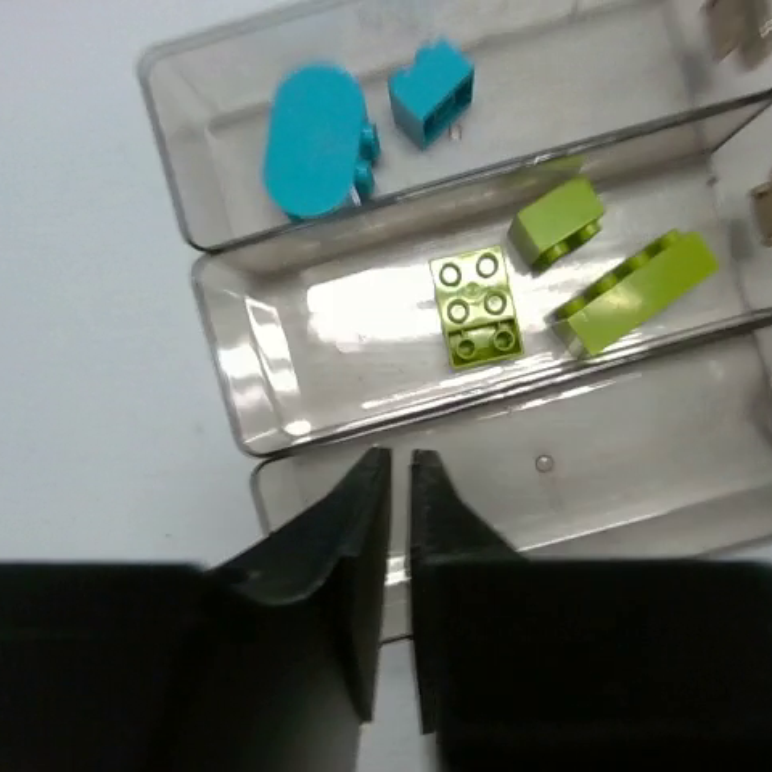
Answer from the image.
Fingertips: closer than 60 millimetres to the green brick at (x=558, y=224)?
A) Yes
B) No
B) No
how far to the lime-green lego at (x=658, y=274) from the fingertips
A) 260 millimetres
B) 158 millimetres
B) 158 millimetres
